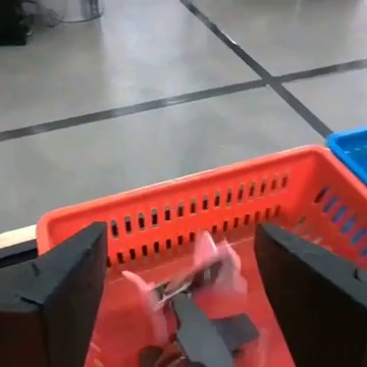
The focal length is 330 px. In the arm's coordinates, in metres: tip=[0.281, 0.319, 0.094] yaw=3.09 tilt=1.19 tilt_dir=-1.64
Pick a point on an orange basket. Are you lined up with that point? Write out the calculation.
Orange basket: pixel (304, 189)
Spot straight below the gripper: (168, 341)
Gap right in the image ~ 0.077 m
Gap up in the image ~ 0.069 m
Image right, in the arm's axes = (cos(yaw), sin(yaw)) = (cos(3.09), sin(3.09)) = (-0.999, 0.052)
Image up, in the arm's axes = (-sin(yaw), cos(yaw)) = (-0.052, -0.999)
Move = gap right * image right + gap up * image up = 0.077 * (-0.999, 0.052) + 0.069 * (-0.052, -0.999) = (-0.081, -0.065) m
Goal = tip + move = (0.281, 0.319) + (-0.081, -0.065) = (0.200, 0.254) m
Distance to move = sqrt((-0.081)**2 + (-0.065)**2) = 0.104 m
Lined up (within 0.02 m)? 0.104 >= 0.02, so no
